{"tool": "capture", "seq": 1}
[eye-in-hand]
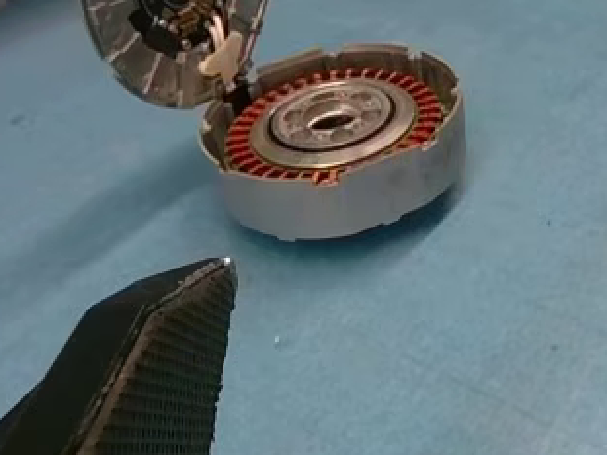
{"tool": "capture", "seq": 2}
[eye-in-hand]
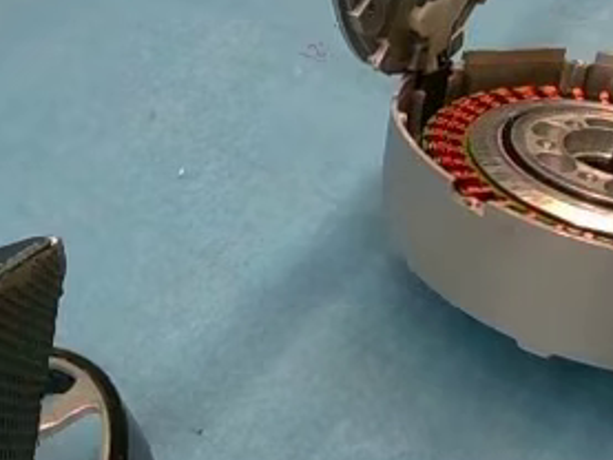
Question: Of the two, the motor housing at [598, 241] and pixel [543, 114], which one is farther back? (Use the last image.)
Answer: Pixel [543, 114].

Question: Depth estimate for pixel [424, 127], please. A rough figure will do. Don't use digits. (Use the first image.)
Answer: Two hundred fifty-five millimetres.

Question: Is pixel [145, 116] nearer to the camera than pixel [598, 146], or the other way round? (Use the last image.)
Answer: Pixel [598, 146].

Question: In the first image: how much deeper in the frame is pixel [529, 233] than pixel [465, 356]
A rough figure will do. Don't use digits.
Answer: Thirty-three millimetres.

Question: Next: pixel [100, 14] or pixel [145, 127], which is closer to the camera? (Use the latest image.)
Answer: Pixel [145, 127].

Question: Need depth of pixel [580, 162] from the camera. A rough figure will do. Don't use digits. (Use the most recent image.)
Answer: One hundred seventy-seven millimetres.

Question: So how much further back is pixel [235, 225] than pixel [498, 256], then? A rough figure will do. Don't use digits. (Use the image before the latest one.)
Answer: Forty-one millimetres.

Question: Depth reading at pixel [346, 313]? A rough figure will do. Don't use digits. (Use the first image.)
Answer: Two hundred thirty-eight millimetres.

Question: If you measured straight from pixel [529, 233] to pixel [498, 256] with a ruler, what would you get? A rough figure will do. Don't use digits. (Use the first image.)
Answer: Fifteen millimetres.

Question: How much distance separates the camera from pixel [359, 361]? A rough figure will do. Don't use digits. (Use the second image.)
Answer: One hundred ninety-two millimetres.

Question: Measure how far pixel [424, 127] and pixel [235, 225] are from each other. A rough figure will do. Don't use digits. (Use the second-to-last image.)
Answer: Seventy-eight millimetres.

